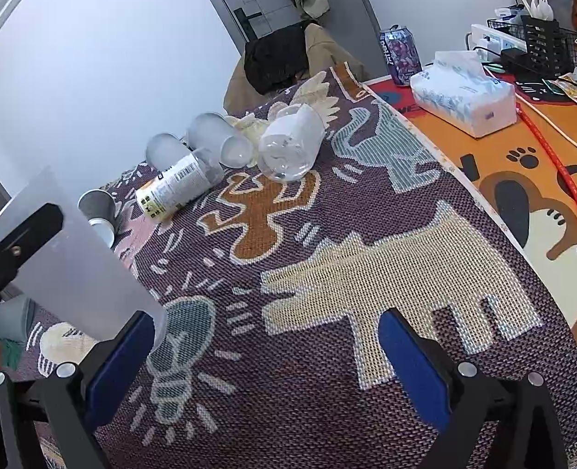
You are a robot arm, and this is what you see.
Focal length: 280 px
pixel (314, 302) depth from viewpoint = 0.21 m.
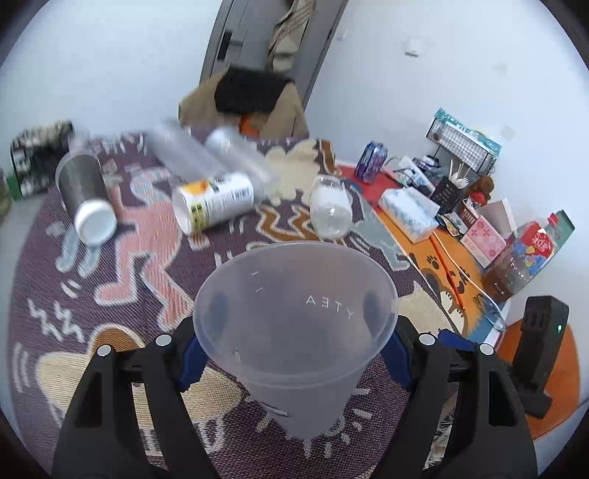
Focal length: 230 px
pixel (238, 45) depth from viewpoint = 1.13 m.
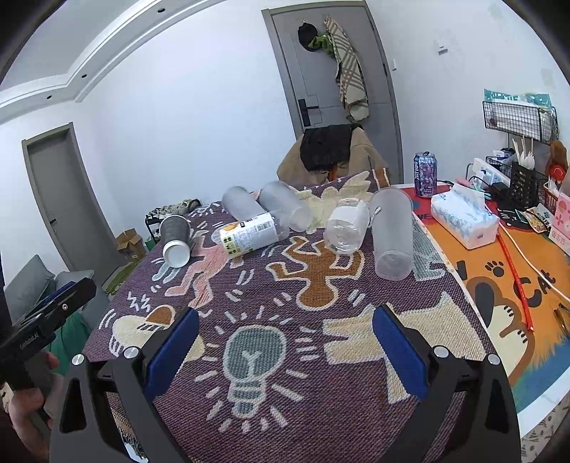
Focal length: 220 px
pixel (196, 282) depth from viewpoint = 0.39 m.
